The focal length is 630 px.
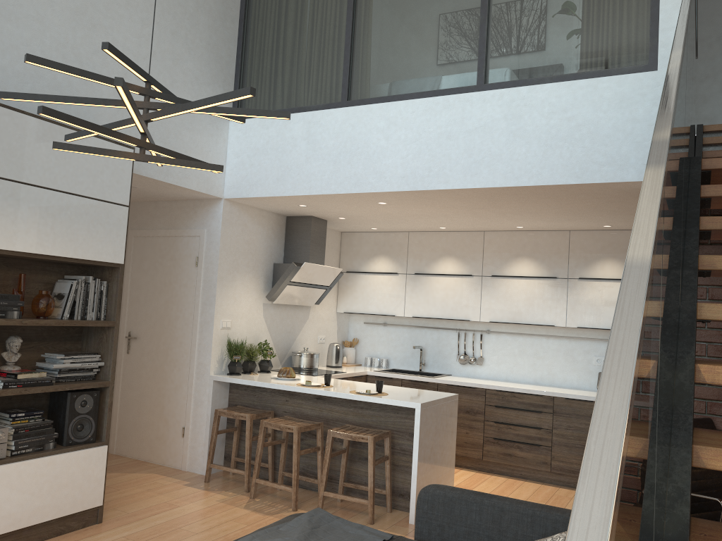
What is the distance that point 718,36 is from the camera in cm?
745

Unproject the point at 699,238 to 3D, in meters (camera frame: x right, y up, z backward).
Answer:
(1.30, 0.12, -2.40)

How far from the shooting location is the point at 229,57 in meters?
5.55

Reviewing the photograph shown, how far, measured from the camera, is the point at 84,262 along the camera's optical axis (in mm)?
3911

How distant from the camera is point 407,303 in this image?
6.86 meters

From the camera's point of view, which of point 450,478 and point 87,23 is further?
point 450,478

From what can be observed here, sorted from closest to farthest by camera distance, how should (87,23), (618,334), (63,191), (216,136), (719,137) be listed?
(618,334), (63,191), (87,23), (719,137), (216,136)

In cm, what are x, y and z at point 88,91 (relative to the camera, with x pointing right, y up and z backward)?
(-187, 123, -429)

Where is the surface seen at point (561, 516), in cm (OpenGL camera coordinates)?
(88, -108, -274)

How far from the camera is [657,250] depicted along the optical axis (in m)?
0.85

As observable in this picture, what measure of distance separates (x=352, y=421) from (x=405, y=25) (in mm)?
3143

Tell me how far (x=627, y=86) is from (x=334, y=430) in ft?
10.1

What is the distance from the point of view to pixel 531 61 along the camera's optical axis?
4357 millimetres

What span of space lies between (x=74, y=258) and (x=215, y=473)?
247cm

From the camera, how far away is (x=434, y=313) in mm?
6704

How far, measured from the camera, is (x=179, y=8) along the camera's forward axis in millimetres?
5010

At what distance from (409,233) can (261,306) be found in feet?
6.22

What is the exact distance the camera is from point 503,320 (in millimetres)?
6345

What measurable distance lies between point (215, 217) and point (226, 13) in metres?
1.80

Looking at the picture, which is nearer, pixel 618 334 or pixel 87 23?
pixel 618 334

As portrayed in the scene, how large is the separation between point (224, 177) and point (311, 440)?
2.39 metres

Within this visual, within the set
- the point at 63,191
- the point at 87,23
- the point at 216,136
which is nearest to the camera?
the point at 63,191

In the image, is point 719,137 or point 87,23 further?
point 719,137
